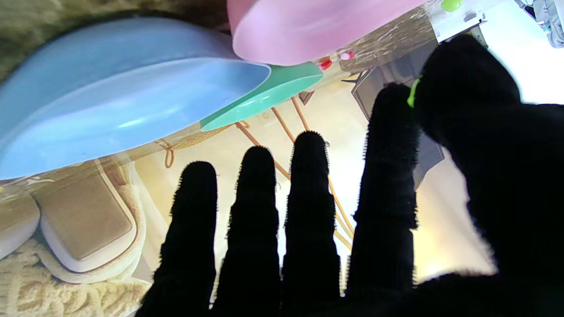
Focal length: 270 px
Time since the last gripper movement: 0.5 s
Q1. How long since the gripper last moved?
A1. The gripper last moved 0.5 s ago.

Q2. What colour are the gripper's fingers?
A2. Mostly black

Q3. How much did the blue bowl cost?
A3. Can't tell from the photo

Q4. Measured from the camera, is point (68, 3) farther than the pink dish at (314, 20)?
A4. No.

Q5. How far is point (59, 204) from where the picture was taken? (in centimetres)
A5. About 39.4 cm.

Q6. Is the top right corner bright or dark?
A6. Very bright

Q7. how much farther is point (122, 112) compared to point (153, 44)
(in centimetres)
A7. About 7.8 cm.

